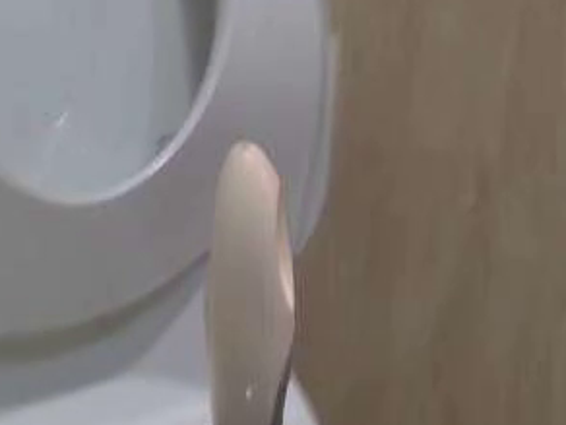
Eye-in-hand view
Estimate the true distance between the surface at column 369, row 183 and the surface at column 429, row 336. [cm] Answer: 15 centimetres.
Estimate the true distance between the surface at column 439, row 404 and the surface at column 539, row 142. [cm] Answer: 25 centimetres.
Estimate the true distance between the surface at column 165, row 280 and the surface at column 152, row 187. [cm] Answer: 6 centimetres.
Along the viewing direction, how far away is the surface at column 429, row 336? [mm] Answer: 747 millimetres.
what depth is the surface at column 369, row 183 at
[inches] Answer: 30 inches.
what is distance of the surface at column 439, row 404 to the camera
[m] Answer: 0.75 metres.
